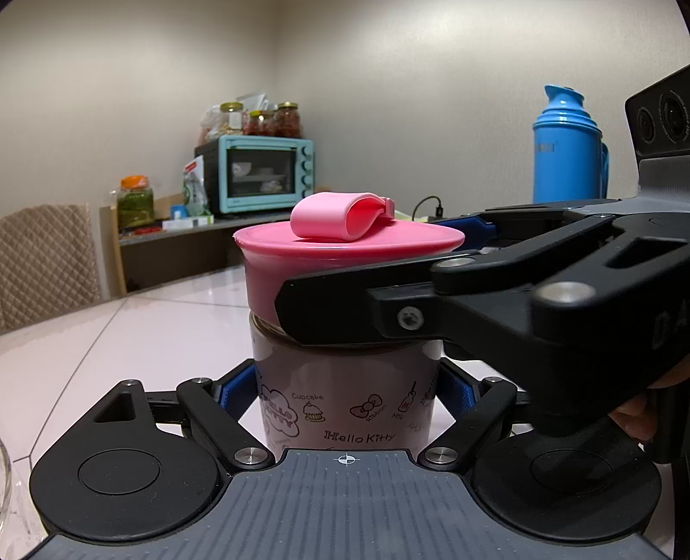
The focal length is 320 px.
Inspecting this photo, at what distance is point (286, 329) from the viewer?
0.10 m

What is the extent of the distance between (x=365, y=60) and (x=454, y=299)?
136.3 cm

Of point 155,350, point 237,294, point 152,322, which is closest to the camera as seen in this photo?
point 155,350

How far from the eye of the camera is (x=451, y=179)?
101.3 cm

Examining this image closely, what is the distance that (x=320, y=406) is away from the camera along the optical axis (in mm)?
97

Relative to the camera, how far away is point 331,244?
0.09 meters

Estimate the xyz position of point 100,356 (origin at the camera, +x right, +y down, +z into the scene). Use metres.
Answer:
(-0.278, 0.082, 0.284)

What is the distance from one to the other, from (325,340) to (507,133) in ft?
3.42

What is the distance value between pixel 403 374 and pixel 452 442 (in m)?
0.03

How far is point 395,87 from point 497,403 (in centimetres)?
124.3

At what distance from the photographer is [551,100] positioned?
39.0 centimetres

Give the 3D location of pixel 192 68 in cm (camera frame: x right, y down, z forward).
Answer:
(-67.9, -97.0, 108.8)

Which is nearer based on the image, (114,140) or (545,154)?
(545,154)

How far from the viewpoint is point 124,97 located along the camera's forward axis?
90.9 centimetres

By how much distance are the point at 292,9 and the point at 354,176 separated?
1.05 meters

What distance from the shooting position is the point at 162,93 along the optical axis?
1.03 meters

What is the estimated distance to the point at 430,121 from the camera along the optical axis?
100.1 centimetres

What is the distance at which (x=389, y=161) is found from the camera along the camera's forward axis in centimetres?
114.2

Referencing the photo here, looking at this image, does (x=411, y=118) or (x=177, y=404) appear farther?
(x=411, y=118)

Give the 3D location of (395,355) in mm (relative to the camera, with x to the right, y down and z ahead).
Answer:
(15, 21, 94)

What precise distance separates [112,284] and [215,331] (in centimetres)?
94.5

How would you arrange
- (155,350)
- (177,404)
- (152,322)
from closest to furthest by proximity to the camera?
(177,404) < (155,350) < (152,322)
